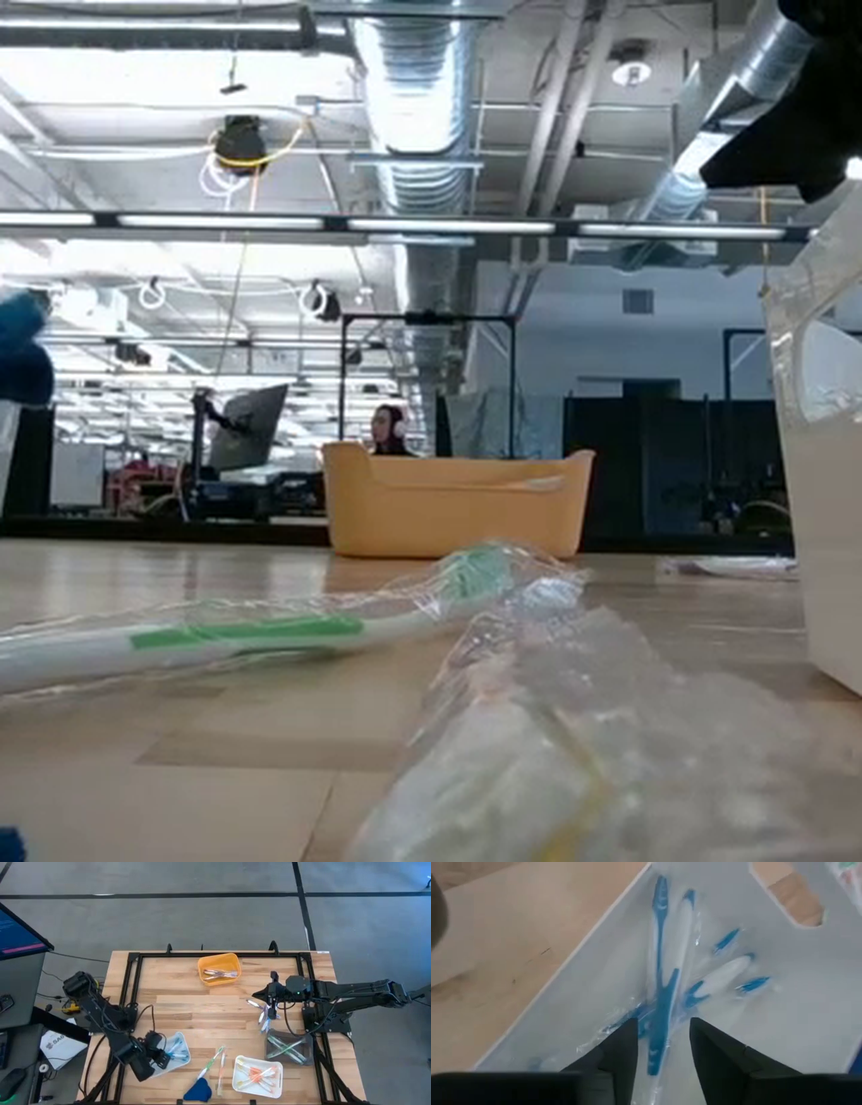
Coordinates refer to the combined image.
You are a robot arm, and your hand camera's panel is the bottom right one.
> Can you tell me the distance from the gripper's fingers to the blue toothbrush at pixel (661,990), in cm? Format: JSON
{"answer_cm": 4.1}
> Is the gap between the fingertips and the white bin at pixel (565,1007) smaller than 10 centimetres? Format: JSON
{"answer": true}
